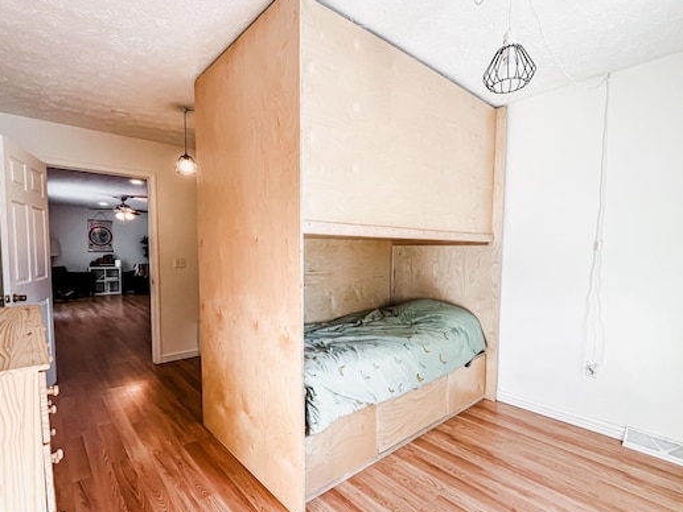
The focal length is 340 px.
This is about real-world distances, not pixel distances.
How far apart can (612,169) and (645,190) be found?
22 centimetres

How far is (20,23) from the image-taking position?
1.59m

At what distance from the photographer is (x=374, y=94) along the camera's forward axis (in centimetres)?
168

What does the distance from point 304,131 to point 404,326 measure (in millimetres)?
1661

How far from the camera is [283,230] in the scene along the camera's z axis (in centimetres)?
147

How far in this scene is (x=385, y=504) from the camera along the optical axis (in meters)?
1.62

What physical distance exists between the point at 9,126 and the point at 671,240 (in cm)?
476

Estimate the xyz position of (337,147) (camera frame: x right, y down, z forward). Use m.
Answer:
(-0.02, -0.49, 1.52)

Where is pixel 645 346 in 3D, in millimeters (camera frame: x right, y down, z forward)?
(1839, 546, 2103)

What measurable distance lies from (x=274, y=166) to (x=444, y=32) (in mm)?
1111

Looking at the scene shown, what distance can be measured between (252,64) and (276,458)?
191 centimetres

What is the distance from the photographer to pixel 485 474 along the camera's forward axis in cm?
185

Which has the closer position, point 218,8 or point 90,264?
point 218,8

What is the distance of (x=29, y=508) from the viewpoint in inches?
35.2

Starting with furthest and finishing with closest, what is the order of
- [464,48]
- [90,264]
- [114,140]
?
[90,264]
[114,140]
[464,48]

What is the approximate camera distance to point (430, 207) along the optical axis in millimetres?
2066

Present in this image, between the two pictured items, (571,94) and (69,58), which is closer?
(69,58)

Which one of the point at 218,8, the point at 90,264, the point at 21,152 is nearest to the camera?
the point at 218,8

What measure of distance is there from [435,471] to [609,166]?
2134 mm

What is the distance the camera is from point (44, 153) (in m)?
2.82

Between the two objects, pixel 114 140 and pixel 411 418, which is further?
pixel 114 140

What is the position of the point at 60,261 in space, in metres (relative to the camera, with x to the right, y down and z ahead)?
(-7.04, 0.14, 8.25)

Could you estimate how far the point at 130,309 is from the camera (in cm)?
642
